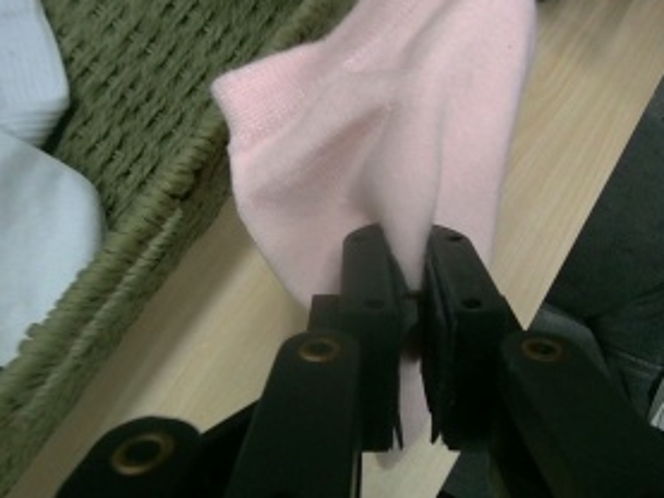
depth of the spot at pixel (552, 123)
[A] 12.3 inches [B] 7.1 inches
[A] 12.3 inches

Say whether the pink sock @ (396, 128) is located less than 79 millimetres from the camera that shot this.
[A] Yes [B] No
[B] No

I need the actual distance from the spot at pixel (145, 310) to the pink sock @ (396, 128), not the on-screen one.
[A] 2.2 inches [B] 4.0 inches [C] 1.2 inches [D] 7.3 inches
[D] 7.3 inches

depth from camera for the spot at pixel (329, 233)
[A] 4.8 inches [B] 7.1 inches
[A] 4.8 inches

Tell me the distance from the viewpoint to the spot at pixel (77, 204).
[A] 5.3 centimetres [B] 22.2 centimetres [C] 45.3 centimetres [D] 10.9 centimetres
[B] 22.2 centimetres

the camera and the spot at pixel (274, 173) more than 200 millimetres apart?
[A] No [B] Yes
[A] No

